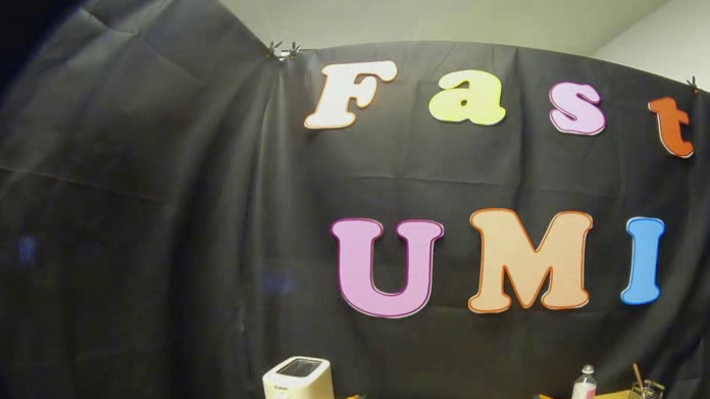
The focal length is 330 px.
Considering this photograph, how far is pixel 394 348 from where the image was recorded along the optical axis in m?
0.783

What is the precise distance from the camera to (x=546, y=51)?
2.901 feet

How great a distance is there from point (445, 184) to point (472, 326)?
1.420ft

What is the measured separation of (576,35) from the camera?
1.592 metres

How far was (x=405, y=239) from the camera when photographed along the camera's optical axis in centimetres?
83.0

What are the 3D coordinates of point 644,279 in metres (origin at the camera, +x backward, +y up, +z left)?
(-0.618, -0.225, -0.797)

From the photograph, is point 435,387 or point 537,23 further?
point 537,23

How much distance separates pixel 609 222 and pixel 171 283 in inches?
46.39

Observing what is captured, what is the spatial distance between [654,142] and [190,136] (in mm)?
1376

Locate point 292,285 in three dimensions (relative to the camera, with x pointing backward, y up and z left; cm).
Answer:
(-89.6, -26.6, 18.9)

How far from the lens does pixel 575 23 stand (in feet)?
5.024

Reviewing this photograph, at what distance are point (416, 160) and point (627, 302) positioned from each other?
0.761 meters

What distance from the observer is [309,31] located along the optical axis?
2098 millimetres

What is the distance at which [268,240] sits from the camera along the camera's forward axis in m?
0.944

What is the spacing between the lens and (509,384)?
67.3 centimetres

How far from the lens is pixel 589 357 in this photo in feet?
2.037

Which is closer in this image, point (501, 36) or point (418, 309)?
point (418, 309)

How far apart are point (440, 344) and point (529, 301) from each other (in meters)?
0.273

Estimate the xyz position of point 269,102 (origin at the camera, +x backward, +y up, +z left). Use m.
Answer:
(-1.083, 0.387, 0.315)

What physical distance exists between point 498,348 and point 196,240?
2.880ft
